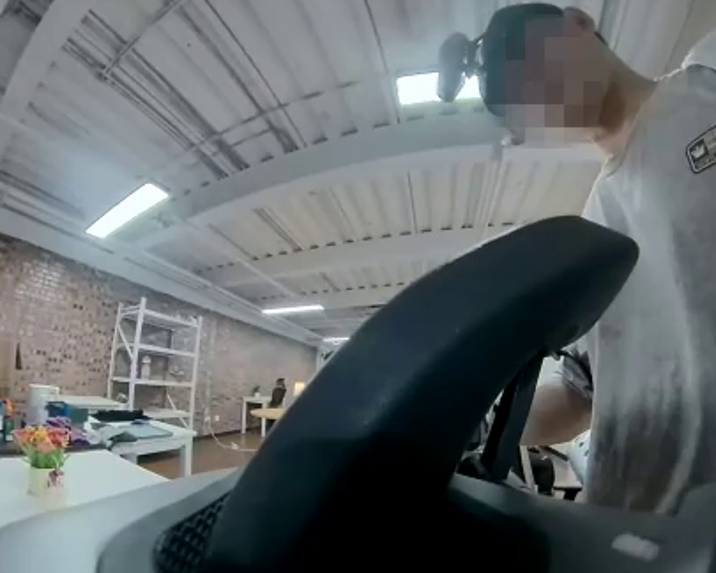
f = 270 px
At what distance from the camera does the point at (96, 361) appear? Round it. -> Approximately 224 centimeters.
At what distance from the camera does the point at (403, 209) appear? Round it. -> Approximately 299 centimeters.
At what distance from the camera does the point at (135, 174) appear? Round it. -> Approximately 206 centimeters.
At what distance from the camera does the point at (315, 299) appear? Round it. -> Approximately 532 centimeters.
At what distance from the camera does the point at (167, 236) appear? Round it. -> Approximately 259 centimeters.
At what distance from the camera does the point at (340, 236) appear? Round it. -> Approximately 349 centimeters.
